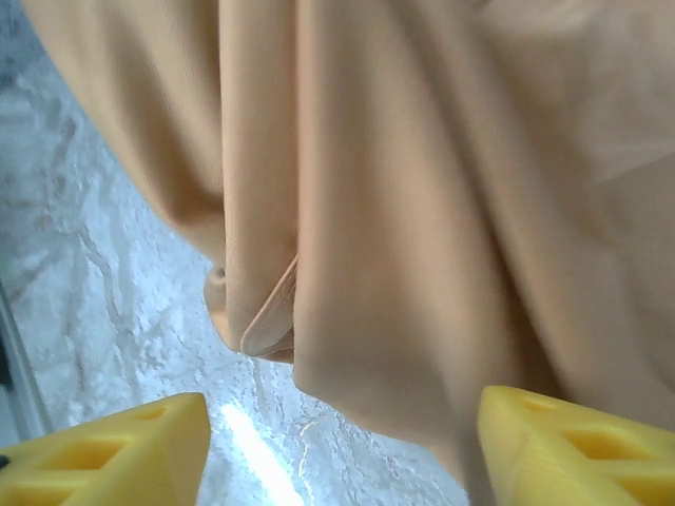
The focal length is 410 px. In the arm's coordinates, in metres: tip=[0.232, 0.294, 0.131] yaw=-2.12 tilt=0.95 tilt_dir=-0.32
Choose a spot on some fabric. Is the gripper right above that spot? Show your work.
Fabric: pixel (444, 192)
Where the gripper would land: (419, 436)
Gap right in the picture ≈ 0.029 m
Gap up in the picture ≈ 0.052 m
Picture right, in the arm's axes = (cos(yaw), sin(yaw)) = (cos(-2.12), sin(-2.12)) = (-0.522, -0.853)
Picture up, in the arm's axes = (-sin(yaw), cos(yaw)) = (0.853, -0.522)
Move = gap right × picture right + gap up × picture up = 0.029 × (-0.522, -0.853) + 0.052 × (0.853, -0.522) = (0.029, -0.052) m
Goal = tip + move = (0.232, 0.294) + (0.029, -0.052) = (0.261, 0.242) m
Distance to move = √(0.029² + (-0.052)²) = 0.060 m
Lined up (within 0.02 m)? 0.060 ≥ 0.02, so no
